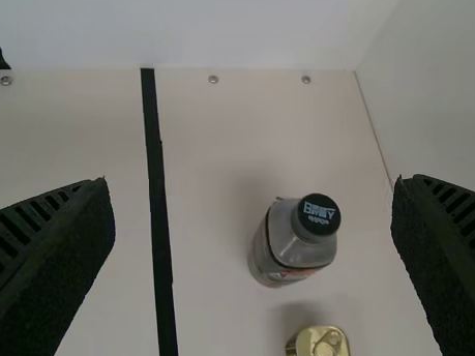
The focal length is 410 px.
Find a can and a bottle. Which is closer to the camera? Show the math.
Can: at (317, 353), depth ≈ 40.1 cm
Bottle: at (294, 244), depth ≈ 35.0 cm
Compare the depths: 35.0 < 40.1
Closer: bottle
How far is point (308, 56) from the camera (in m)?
0.61
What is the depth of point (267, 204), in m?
0.51
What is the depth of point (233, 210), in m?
0.49
